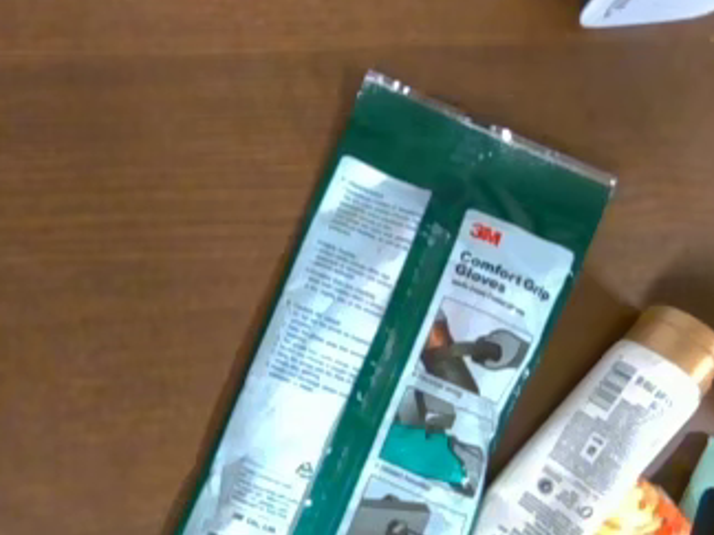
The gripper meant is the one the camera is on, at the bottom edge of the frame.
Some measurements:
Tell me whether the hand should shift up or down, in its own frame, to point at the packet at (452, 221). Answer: It's down in the gripper's frame.
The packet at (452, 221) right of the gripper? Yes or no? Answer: Yes.
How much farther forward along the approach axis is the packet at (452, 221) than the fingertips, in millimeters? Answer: 269 millimeters more.
